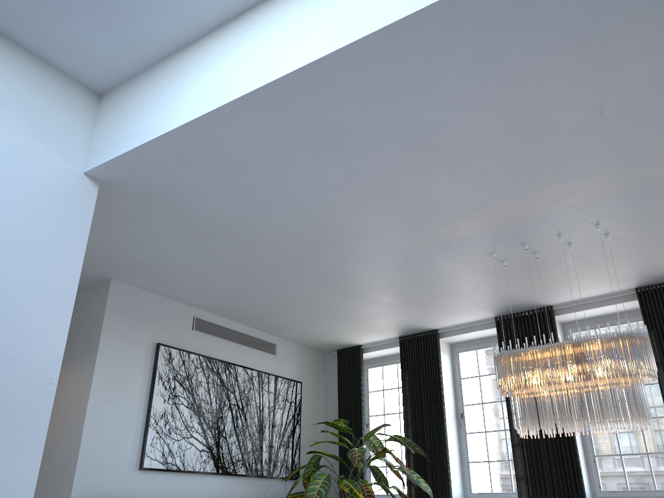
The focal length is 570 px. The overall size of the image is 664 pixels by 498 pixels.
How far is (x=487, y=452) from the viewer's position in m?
7.09

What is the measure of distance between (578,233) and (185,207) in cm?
335

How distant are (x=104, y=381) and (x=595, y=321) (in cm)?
549

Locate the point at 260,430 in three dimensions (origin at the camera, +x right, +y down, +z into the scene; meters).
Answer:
(-0.90, 2.58, 7.24)

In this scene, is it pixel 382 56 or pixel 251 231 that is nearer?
pixel 382 56

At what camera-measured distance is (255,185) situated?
4.28 metres

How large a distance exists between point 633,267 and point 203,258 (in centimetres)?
423

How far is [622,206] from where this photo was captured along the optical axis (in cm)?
456

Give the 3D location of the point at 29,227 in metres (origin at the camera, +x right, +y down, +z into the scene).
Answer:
(-1.94, 0.01, 3.69)

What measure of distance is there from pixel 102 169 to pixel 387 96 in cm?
212

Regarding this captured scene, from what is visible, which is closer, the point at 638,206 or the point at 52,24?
the point at 52,24

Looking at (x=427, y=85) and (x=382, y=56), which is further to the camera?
(x=427, y=85)

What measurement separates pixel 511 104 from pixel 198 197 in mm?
2395

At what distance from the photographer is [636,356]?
4304mm

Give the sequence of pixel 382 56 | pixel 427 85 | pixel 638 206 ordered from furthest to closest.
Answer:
pixel 638 206
pixel 427 85
pixel 382 56

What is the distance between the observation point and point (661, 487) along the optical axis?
584 centimetres

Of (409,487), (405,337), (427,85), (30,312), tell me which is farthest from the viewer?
(405,337)

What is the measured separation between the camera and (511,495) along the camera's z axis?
22.1ft

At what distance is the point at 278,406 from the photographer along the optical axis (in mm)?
7638

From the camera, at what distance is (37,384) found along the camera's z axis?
3.48 m

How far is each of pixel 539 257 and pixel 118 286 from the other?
428cm

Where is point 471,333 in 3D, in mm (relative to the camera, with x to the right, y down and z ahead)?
(1816, 1399, 7465)

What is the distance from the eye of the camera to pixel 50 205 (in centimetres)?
385
